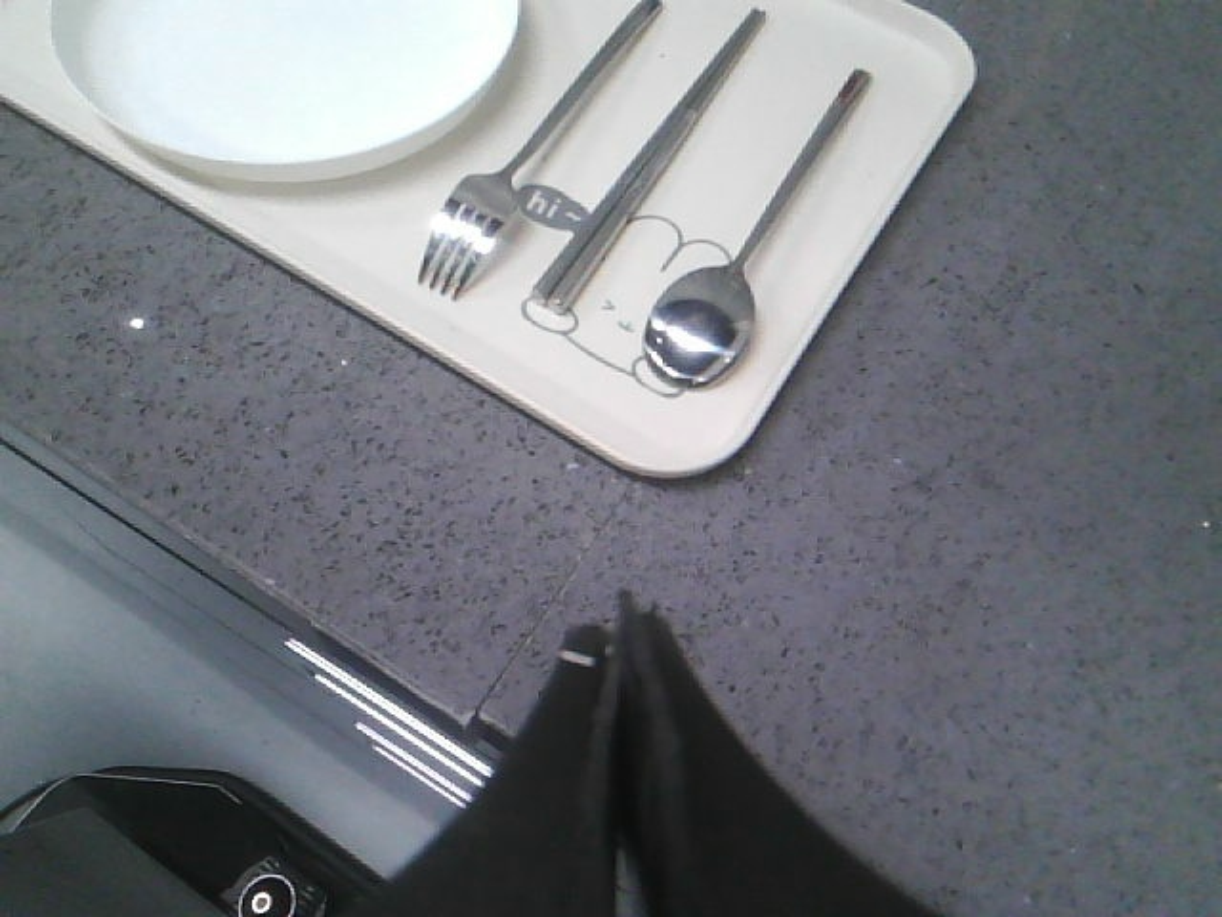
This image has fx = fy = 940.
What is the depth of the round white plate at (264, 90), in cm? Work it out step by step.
Physical span ≈ 15.3 cm
Edge pixels: (79, 90), (484, 90)
Span in the image = 484 - 79 = 405 px
Depth = focal length * physical span / span in the image = 940 * 15.3 / 405 = 35.5 cm
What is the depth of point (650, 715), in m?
0.089
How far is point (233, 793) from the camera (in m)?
0.940
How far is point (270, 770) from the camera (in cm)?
100.0
